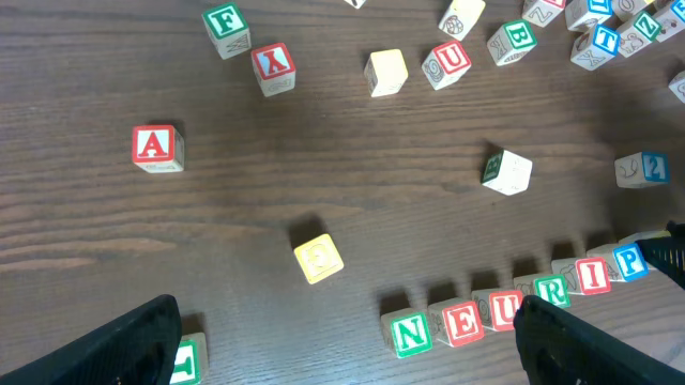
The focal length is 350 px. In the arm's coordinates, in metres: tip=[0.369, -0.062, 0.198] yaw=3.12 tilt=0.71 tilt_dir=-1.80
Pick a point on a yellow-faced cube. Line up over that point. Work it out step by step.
Yellow-faced cube: pixel (319, 260)
Spot straight below the gripper: (299, 289)
Gap right in the image ≈ 0.013 m
Gap up in the image ≈ 0.023 m
Image right, in the arm's axes = (cos(yaw), sin(yaw)) = (cos(3.12), sin(3.12)) = (-1.000, 0.022)
Image up, in the arm's axes = (-sin(yaw), cos(yaw)) = (-0.022, -1.000)
Move = gap right × image right + gap up × image up = 0.013 × (-1.000, 0.022) + 0.023 × (-0.022, -1.000) = (-0.014, -0.023) m
Target = tip + move = (0.369, -0.062) + (-0.014, -0.023) = (0.355, -0.085) m
Distance to move = √((-0.014)² + (-0.023)²) = 0.027 m
Lined up before moving (within 0.02 m)? 0.027 ≥ 0.02, so no
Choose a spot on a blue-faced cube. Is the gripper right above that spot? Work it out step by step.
Blue-faced cube: pixel (595, 46)
Spot straight below the gripper: (299, 289)
Gap right in the image ≈ 0.296 m
Gap up in the image ≈ 0.248 m
Image right, in the arm's axes = (cos(yaw), sin(yaw)) = (cos(3.12), sin(3.12)) = (-1.000, 0.022)
Image up, in the arm's axes = (-sin(yaw), cos(yaw)) = (-0.022, -1.000)
Move = gap right × image right + gap up × image up = 0.296 × (-1.000, 0.022) + 0.248 × (-0.022, -1.000) = (-0.301, -0.241) m
Target = tip + move = (0.369, -0.062) + (-0.301, -0.241) = (0.068, -0.303) m
Distance to move = √((-0.301)² + (-0.241)²) = 0.386 m
Lined up (within 0.02 m)? 0.386 ≥ 0.02, so no
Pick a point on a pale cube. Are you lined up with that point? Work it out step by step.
Pale cube: pixel (510, 167)
Spot straight below the gripper: (299, 289)
Gap right in the image ≈ 0.183 m
Gap up in the image ≈ 0.110 m
Image right, in the arm's axes = (cos(yaw), sin(yaw)) = (cos(3.12), sin(3.12)) = (-1.000, 0.022)
Image up, in the arm's axes = (-sin(yaw), cos(yaw)) = (-0.022, -1.000)
Move = gap right × image right + gap up × image up = 0.183 × (-1.000, 0.022) + 0.110 × (-0.022, -1.000) = (-0.185, -0.106) m
Target = tip + move = (0.369, -0.062) + (-0.185, -0.106) = (0.184, -0.168) m
Distance to move = √((-0.185)² + (-0.106)²) = 0.213 m
Lined up (within 0.02 m)? 0.213 ≥ 0.02, so no
